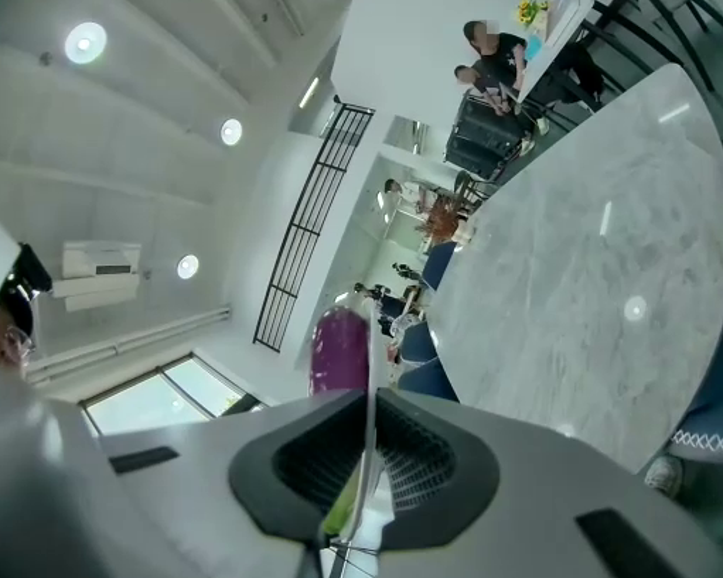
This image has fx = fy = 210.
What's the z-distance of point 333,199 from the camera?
Approximately 14.8 ft.
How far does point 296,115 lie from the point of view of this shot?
Approximately 14.9 ft.
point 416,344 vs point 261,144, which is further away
Point 261,144.
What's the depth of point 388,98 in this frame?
Approximately 11.2 ft.
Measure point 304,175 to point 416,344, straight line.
Approximately 16.2 ft.
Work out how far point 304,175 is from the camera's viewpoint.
Approximately 15.2 ft.
